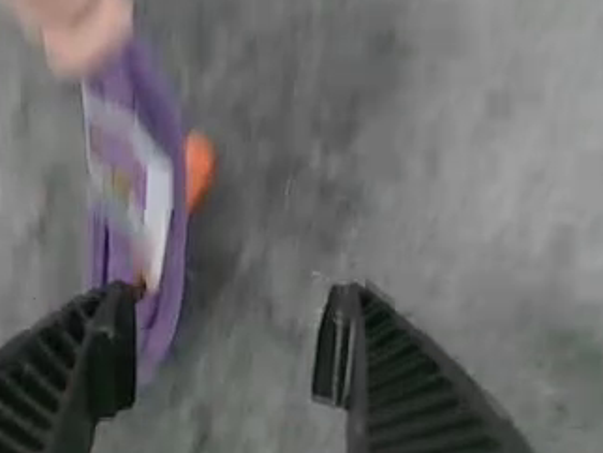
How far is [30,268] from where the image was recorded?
0.715 ft

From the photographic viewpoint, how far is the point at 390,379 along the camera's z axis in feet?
0.364

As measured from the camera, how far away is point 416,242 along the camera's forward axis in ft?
0.684

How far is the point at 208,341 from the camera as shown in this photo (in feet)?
0.675

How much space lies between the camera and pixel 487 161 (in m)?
0.214

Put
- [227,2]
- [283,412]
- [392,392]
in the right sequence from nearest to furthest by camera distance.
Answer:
[392,392] → [283,412] → [227,2]

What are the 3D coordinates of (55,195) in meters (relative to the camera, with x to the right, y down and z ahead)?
(-0.067, -0.008, 0.225)

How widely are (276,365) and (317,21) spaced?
0.096 metres

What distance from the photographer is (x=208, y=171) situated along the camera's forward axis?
21.8 cm

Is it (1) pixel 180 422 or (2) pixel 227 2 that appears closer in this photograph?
(1) pixel 180 422

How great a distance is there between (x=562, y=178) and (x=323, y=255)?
0.195 ft

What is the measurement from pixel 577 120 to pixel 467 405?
128 mm

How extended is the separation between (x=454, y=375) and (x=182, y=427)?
0.341 ft

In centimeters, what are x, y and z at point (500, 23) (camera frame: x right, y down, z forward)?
(5.3, -5.4, 22.8)

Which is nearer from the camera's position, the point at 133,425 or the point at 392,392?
the point at 392,392

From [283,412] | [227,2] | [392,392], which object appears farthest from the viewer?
[227,2]

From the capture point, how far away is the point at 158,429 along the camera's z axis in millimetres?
200

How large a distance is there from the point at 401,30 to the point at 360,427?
151mm

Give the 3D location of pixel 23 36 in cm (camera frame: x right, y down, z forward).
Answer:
(-8.4, -5.8, 24.6)

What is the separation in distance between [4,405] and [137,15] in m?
0.167

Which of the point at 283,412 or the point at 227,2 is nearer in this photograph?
the point at 283,412

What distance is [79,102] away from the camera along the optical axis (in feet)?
0.772

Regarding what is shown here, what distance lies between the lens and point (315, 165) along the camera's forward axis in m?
0.219
